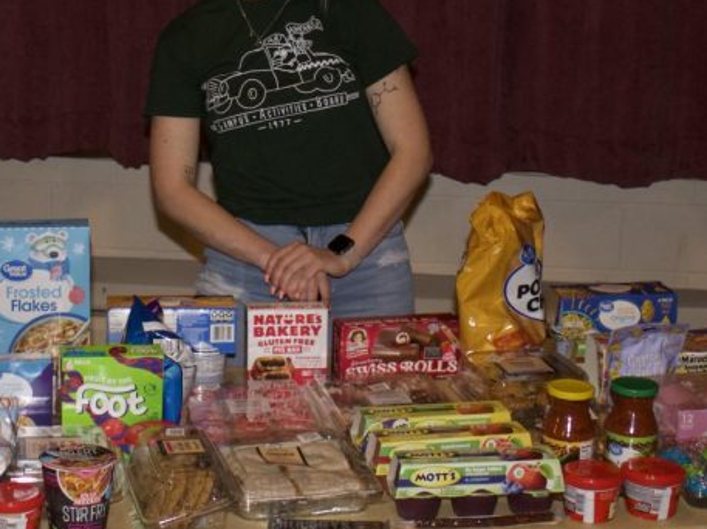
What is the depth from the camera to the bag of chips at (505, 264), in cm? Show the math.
Opposite edges: (498, 191), (501, 354)
Physical size across the line of sight ≈ 28.1 cm
Apparent size = √((501 − 498)² + (354 − 191)²) = 163 px
Focal length ≈ 1220 px
Depth = focal length × physical size / apparent size = 1220 × 28.1 / 163 = 210.3 cm
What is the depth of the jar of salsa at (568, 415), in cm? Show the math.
Opposite edges: (566, 377), (566, 463)
Physical size across the line of sight ≈ 11.8 cm
Apparent size = 463 − 377 = 86 px
Depth = focal length × physical size / apparent size = 1220 × 11.8 / 86 = 167.4 cm
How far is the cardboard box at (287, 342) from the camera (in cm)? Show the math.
Opposite edges: (243, 342), (330, 342)
Physical size across the line of sight ≈ 13.9 cm
Apparent size = 330 − 243 = 87 px
Depth = focal length × physical size / apparent size = 1220 × 13.9 / 87 = 194.9 cm
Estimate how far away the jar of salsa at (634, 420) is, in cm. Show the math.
Opposite edges: (624, 376), (624, 463)
Physical size across the line of sight ≈ 11.9 cm
Apparent size = 463 − 376 = 87 px
Depth = focal length × physical size / apparent size = 1220 × 11.9 / 87 = 166.9 cm
